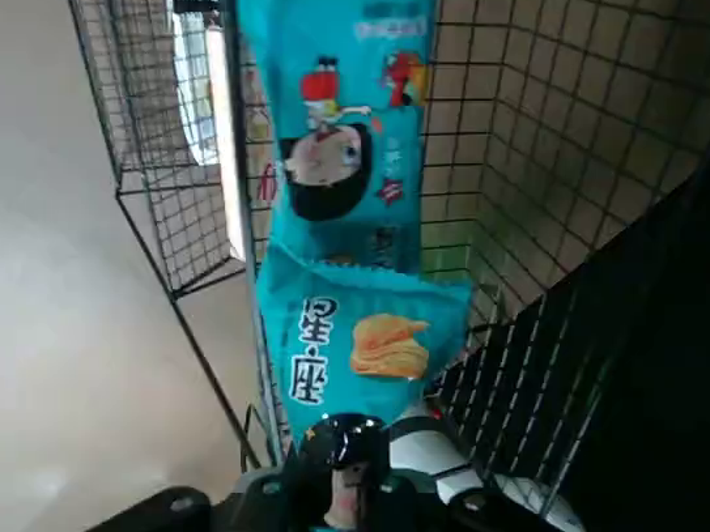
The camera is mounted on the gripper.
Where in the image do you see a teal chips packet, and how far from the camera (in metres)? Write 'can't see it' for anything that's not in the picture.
(x=344, y=347), 0.127 meters
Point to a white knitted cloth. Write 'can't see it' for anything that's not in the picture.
can't see it
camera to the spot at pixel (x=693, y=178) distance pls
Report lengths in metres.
Around 0.745 meters
